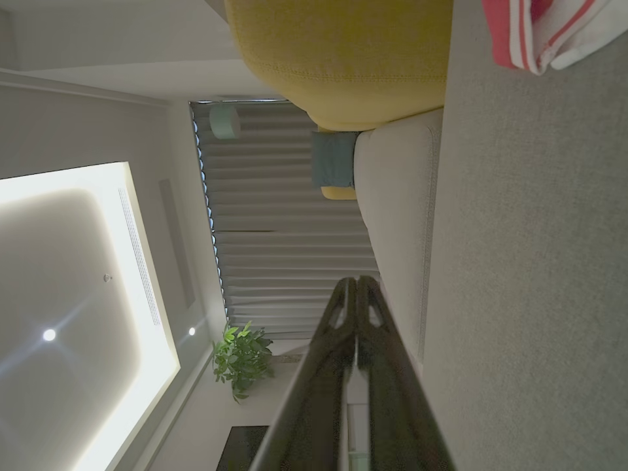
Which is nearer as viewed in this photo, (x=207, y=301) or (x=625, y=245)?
(x=625, y=245)

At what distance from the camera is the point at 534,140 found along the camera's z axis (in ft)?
0.579

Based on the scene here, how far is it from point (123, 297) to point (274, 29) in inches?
124.64

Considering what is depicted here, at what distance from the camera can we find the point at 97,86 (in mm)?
2507

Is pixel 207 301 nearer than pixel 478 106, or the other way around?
pixel 478 106

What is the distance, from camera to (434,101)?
0.571m

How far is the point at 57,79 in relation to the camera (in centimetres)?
218.1

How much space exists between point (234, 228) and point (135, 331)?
1501 millimetres

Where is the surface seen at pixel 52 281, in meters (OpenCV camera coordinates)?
(-1.780, 0.321, 2.365)

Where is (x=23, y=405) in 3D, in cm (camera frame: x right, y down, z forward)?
(-181.4, 106.1, 207.5)

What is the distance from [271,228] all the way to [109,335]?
1910mm

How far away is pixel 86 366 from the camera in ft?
8.526

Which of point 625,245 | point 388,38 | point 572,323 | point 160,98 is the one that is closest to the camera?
point 625,245

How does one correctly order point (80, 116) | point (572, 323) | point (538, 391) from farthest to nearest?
point (80, 116), point (538, 391), point (572, 323)

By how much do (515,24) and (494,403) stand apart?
242mm

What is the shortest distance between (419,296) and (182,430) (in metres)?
3.407

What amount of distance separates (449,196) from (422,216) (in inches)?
11.39

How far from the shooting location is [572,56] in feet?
0.462

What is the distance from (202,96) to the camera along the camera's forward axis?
3.334 meters

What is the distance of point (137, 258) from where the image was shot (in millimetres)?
3231

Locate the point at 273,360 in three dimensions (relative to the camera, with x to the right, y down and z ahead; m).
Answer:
(-0.468, 1.466, 3.745)

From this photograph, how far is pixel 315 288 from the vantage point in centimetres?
417.4

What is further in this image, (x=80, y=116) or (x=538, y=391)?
(x=80, y=116)
